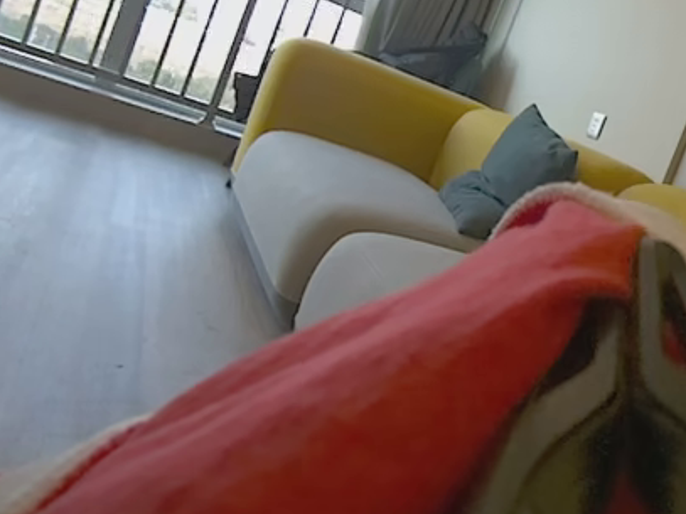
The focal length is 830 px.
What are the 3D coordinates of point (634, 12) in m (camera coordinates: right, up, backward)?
(0.885, 0.765, -2.468)

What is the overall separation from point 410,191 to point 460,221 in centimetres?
31.1

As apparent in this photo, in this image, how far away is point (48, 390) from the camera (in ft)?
5.086

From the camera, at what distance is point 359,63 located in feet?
9.255

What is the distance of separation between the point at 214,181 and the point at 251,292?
1.009 m

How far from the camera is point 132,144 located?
3350mm

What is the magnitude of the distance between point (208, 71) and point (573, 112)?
1619 mm

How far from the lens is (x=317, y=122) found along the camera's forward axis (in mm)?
2850

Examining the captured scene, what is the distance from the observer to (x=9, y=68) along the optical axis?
3.396 meters

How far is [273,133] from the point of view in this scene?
2748 mm

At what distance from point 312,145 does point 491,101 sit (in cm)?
106.2

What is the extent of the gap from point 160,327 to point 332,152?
0.824 m

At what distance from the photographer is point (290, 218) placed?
2006 mm

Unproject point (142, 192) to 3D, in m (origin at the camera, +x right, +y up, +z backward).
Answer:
(-0.564, 0.200, -2.764)

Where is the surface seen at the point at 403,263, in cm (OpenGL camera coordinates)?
(10.6, -1.4, -153.9)

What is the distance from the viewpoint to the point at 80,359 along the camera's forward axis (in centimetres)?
166.8

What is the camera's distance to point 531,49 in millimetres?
3095
